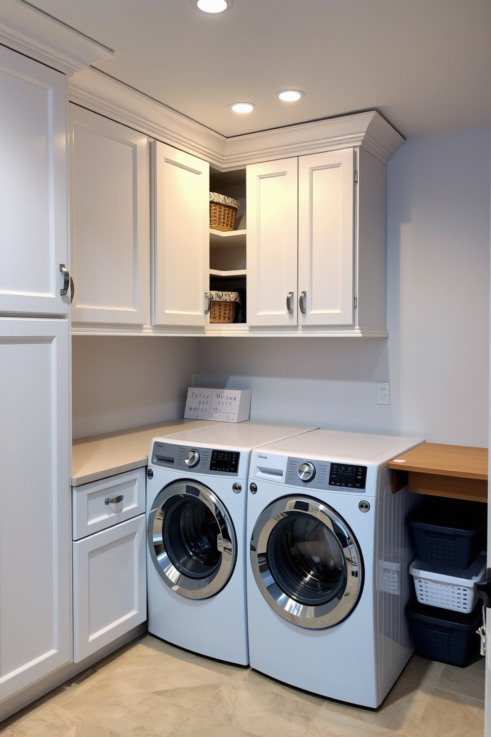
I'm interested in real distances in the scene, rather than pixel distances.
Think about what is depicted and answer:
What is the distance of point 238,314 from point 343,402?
73cm

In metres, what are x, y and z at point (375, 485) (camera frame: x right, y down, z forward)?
(0.47, 0.42, 2.10)

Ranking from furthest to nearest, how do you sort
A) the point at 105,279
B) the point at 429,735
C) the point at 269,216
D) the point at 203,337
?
the point at 203,337, the point at 269,216, the point at 105,279, the point at 429,735

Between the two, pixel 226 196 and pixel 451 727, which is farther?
pixel 226 196

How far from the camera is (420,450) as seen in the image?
2.62 metres

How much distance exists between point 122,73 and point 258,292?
115cm

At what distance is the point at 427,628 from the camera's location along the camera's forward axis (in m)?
2.47

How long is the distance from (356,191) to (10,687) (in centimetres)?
237

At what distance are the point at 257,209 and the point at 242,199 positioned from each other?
1.74 feet

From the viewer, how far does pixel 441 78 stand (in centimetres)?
221

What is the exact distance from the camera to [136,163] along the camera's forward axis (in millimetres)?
2510

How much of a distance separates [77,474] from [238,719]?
1065mm

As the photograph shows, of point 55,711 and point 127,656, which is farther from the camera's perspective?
point 127,656

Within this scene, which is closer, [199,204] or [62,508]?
[62,508]

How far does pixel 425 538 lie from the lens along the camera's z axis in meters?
2.44

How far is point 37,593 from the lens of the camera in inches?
80.7

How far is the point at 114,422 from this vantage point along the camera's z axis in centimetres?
303

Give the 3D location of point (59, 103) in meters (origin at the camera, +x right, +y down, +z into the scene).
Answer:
(-0.64, -0.91, 2.01)

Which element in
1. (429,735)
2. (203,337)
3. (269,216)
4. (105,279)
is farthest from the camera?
(203,337)

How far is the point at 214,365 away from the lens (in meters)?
3.57

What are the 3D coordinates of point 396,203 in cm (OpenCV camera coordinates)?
(76, -82, 293)

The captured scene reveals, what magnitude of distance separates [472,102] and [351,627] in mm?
2139

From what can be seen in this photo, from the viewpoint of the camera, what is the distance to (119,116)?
2.40 meters
